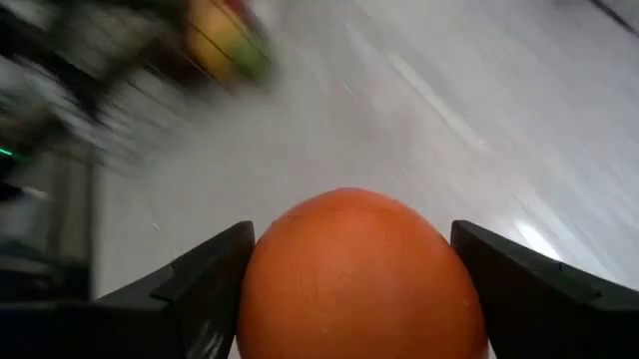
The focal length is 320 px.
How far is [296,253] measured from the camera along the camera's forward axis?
0.088 metres

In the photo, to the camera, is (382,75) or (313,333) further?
(382,75)

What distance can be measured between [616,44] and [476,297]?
26.1cm

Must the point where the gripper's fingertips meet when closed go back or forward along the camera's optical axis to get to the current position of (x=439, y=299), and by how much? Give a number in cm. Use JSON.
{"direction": "back", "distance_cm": 2.6}

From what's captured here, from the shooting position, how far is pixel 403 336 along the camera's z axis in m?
0.077

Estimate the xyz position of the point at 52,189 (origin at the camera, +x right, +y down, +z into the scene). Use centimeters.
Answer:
(-42.4, 1.4, 50.4)

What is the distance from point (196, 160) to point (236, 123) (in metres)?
0.066

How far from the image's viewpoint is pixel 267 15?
1.456 ft

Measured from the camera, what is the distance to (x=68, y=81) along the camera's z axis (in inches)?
18.86

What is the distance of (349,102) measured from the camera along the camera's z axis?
31.8 centimetres

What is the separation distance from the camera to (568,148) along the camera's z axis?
0.218 m

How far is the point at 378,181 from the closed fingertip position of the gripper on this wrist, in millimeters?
166

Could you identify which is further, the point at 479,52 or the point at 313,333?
the point at 479,52

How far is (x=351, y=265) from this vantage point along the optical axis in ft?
0.270

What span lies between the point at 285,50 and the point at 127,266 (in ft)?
1.029

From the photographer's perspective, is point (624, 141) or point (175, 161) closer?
point (624, 141)

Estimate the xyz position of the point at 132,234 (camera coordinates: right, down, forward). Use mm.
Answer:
(-225, 64, 381)

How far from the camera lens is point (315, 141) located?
317mm

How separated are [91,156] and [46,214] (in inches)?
4.31

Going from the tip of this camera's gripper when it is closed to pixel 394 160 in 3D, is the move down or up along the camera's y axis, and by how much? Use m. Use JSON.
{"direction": "up", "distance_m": 0.036}

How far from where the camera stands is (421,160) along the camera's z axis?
261 mm

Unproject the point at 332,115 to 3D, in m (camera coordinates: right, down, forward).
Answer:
(0.011, -0.065, 0.320)

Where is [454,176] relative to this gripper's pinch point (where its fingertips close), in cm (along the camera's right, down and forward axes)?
(9.0, -2.2, 13.5)

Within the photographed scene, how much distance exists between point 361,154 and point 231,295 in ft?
0.708

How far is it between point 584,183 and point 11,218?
2.460ft

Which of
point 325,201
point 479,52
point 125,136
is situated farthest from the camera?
point 125,136

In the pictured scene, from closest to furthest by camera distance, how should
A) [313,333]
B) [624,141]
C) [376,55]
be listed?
[313,333], [624,141], [376,55]
